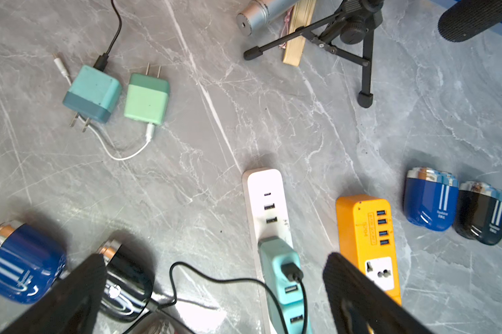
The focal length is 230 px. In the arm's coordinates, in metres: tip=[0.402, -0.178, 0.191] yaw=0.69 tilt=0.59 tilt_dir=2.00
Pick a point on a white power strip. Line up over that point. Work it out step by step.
White power strip: at (261, 180)
Where the gripper would land: (191, 198)
Offset right in the picture ≈ 0.076 m
Offset up in the picture ≈ 0.021 m
Picture right, in the arm's axes = (cos(yaw), sin(yaw)) = (cos(0.69), sin(0.69)) = (0.771, 0.637)
Picture up, in the arm's axes = (-sin(yaw), cos(yaw)) = (-0.637, 0.771)
Move = offset right * picture right + offset up * picture up = 0.076 * (0.771, 0.637) + 0.021 * (-0.637, 0.771) = (0.045, 0.065) m
New position = tip + move = (0.402, -0.178) + (0.045, 0.065) = (0.447, -0.113) m
Distance to move = sqrt(0.045^2 + 0.065^2) = 0.079 m
Already lined up (within 0.02 m)? 0.079 >= 0.02, so no
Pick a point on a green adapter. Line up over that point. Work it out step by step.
Green adapter: at (148, 91)
Where the gripper would land: (191, 198)
Offset right in the picture ≈ -0.048 m
Offset up in the picture ≈ 0.110 m
Picture right, in the arm's axes = (cos(yaw), sin(yaw)) = (cos(0.69), sin(0.69)) = (0.771, 0.637)
Picture up, in the arm's axes = (-sin(yaw), cos(yaw)) = (-0.637, 0.771)
Move = offset right * picture right + offset up * picture up = -0.048 * (0.771, 0.637) + 0.110 * (-0.637, 0.771) = (-0.107, 0.054) m
New position = tip + move = (0.402, -0.178) + (-0.107, 0.054) = (0.295, -0.124) m
Distance to move = sqrt((-0.107)^2 + 0.054^2) = 0.120 m
Already lined up (within 0.02 m)? 0.120 >= 0.02, so no
